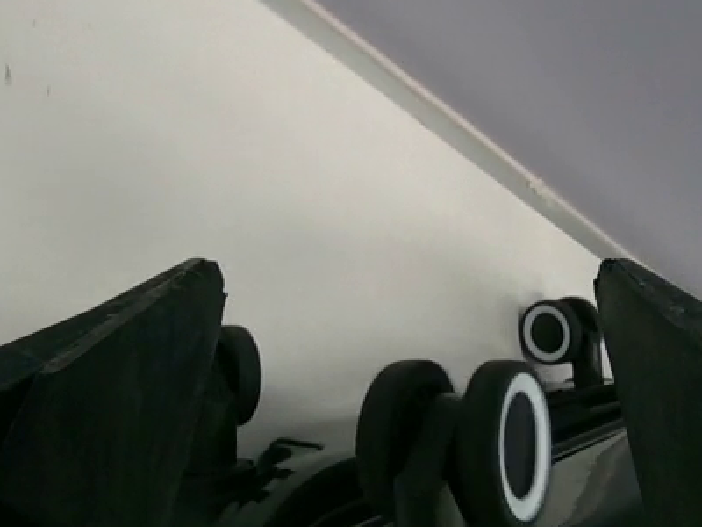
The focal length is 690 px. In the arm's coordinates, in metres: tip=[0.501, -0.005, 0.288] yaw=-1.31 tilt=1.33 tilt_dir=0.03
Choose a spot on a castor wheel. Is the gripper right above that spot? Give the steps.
Castor wheel: at (508, 512)
Going straight down, the gripper lands at: (39, 369)
Offset right in the image ~ 0.066 m
Offset up in the image ~ -0.054 m
Image right, in the arm's axes = (cos(yaw), sin(yaw)) = (cos(-1.31), sin(-1.31)) = (0.258, -0.966)
Image up, in the arm's axes = (-sin(yaw), cos(yaw)) = (0.966, 0.258)
Move = offset right * image right + offset up * image up = 0.066 * (0.258, -0.966) + (-0.054) * (0.966, 0.258) = (-0.035, -0.078) m
New position = tip + move = (0.501, -0.005) + (-0.035, -0.078) = (0.466, -0.083) m
Length of the move = sqrt((-0.035)**2 + (-0.078)**2) = 0.085 m
Lined up (within 0.02 m)? 0.085 >= 0.02, so no
